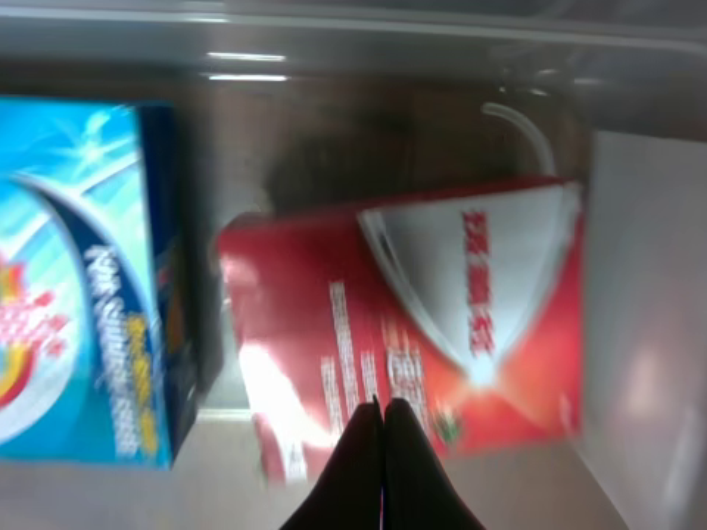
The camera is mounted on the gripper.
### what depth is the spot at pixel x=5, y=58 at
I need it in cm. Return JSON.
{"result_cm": 14}

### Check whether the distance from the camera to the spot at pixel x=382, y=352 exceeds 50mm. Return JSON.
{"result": true}

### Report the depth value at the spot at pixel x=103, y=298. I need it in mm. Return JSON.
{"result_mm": 123}

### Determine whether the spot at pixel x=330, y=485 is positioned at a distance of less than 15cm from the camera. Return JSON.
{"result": true}

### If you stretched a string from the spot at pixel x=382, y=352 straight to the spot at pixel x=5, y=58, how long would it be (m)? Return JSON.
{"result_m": 0.13}

